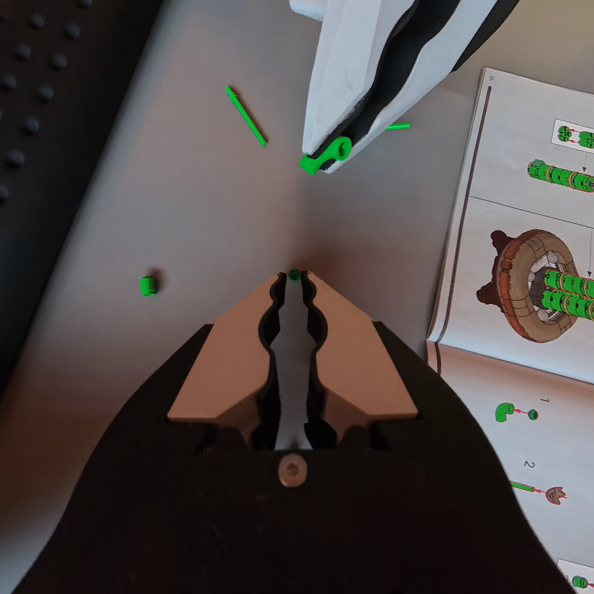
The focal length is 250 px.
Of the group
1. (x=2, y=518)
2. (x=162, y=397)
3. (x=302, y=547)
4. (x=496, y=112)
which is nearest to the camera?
(x=302, y=547)

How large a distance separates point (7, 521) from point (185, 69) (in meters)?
0.300

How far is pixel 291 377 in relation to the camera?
0.153m

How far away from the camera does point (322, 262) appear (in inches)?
6.33

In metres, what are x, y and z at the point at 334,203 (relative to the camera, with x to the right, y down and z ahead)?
(0.025, -0.062, 0.165)

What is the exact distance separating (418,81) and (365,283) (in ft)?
0.321

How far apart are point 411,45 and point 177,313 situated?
16.7 cm

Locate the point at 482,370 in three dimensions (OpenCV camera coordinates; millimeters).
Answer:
(112, 44, 150)

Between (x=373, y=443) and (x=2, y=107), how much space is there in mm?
256

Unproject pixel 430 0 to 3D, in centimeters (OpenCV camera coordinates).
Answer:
(4.9, -10.8, 9.1)

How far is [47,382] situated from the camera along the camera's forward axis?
0.150 metres

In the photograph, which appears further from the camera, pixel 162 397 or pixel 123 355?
pixel 123 355

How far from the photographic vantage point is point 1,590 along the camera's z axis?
13.8 centimetres

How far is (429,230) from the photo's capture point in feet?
0.538

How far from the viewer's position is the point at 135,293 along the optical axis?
15.7 cm

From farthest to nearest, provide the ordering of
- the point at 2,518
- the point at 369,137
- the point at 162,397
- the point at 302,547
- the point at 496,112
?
the point at 496,112
the point at 2,518
the point at 369,137
the point at 162,397
the point at 302,547

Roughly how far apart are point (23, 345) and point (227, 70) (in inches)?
8.76

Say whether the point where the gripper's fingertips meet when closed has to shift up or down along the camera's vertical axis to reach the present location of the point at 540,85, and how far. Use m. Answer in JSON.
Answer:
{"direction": "up", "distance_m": 0.135}

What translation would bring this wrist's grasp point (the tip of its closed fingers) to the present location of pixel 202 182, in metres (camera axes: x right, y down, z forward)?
(-0.061, -0.062, 0.012)

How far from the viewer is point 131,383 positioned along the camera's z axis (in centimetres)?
15.1

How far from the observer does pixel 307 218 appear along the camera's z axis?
0.164 m

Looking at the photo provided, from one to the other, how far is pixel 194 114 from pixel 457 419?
0.218 metres

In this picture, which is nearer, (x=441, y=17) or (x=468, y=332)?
(x=441, y=17)

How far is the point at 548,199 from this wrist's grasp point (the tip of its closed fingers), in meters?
0.177

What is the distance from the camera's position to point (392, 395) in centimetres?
6.9

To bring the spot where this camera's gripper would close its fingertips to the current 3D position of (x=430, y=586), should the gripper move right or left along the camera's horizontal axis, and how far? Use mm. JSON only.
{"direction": "right", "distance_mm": 22}

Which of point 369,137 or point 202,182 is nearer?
point 369,137
